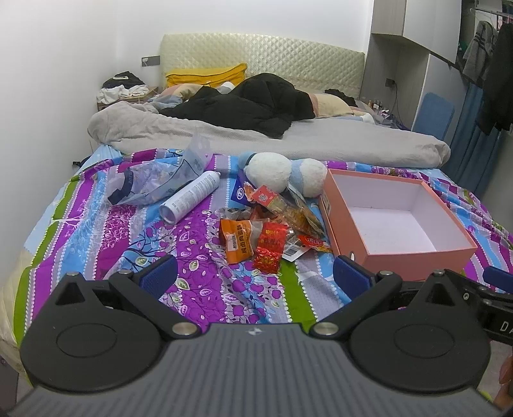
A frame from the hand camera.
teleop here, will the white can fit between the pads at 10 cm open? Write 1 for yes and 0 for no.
1

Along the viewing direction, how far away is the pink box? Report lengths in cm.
~62.3 cm

